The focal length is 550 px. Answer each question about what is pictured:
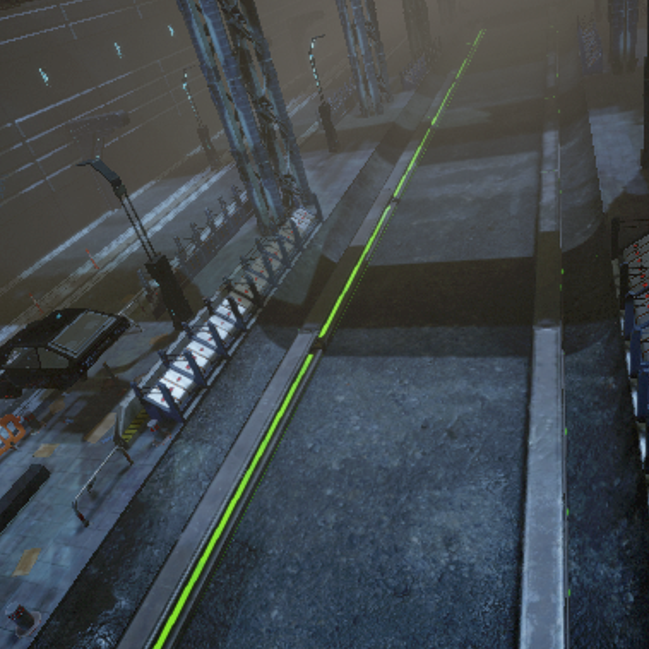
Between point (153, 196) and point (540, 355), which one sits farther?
point (153, 196)

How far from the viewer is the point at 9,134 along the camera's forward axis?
996 inches

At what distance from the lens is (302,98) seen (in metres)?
42.4

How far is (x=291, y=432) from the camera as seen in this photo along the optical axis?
14.2m

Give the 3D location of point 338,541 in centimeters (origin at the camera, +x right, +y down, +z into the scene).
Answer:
(30, 434, 1128)

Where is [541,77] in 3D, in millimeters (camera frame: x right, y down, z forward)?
(14087, -15965, 34009)

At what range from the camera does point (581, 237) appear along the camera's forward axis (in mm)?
17280

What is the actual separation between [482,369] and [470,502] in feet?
13.2

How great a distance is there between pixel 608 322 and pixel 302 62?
47.1 meters

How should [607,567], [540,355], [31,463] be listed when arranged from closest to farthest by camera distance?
[607,567]
[540,355]
[31,463]

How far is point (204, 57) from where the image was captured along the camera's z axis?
18.1m

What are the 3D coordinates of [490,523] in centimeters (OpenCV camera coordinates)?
(322, 379, 1067)

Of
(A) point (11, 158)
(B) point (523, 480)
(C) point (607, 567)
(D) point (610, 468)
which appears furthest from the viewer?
(A) point (11, 158)

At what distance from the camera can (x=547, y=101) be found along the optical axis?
27.7m

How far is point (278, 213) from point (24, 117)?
14.5 m

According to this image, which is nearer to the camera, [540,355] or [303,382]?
[540,355]

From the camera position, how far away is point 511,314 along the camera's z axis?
1558cm

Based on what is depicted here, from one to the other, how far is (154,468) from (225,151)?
2646 cm

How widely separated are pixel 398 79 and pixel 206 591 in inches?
1470

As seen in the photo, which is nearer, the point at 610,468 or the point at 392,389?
the point at 610,468

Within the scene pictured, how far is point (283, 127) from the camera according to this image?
69.8 feet

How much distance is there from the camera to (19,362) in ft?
48.9

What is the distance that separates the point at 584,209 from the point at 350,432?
11.7 metres
